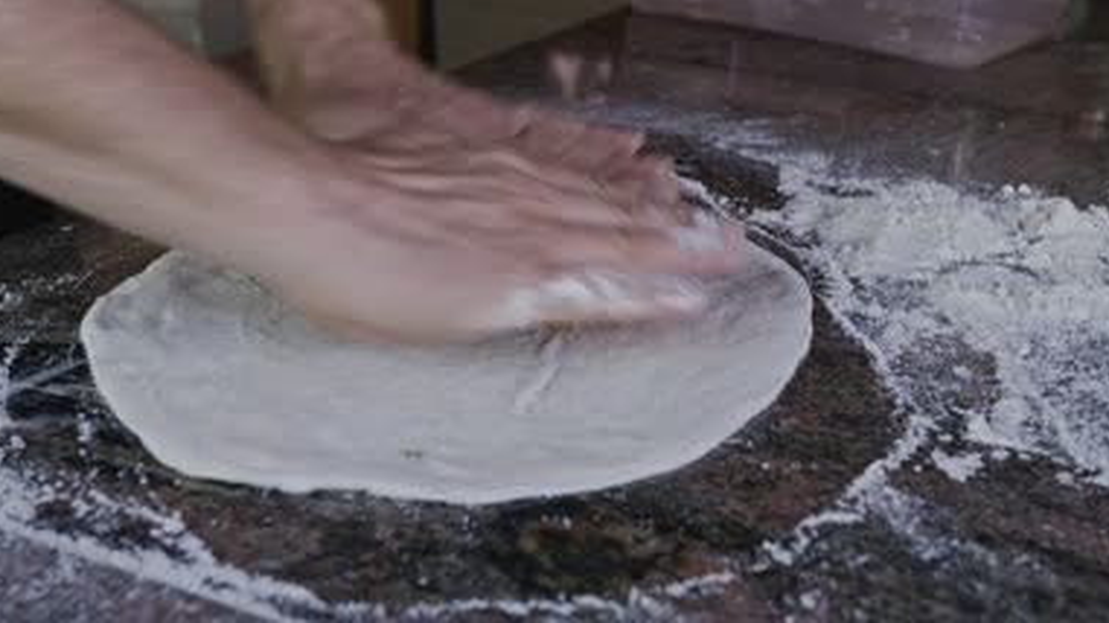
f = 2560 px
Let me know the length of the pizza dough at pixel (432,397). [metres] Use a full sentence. The longest visible dimension of the pizza dough at pixel (432,397) is 0.265 metres.
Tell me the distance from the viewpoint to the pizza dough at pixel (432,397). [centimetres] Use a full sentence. From the lens, the pizza dough at pixel (432,397) is about 99.8 centimetres away.
